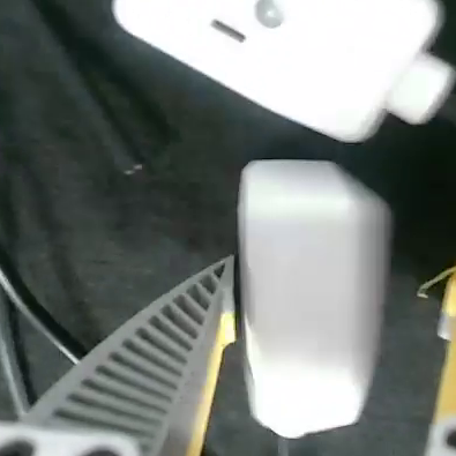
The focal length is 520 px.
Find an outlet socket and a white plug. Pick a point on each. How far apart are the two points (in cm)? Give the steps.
Outlet socket: at (275, 21), depth: about 10.1 cm
White plug: at (309, 293), depth: about 11.7 cm
Offset in the image plane: about 5.6 cm
Depth offset = 11.7 - 10.1 = 1.6 cm
Straight-line distance = sqrt(offset in the image plane^2 + depth offset^2) = sqrt(5.6^2 + 1.6^2) = 5.8 cm
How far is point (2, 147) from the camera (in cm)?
16.0
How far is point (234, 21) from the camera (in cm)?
10.3
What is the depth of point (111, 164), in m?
0.152
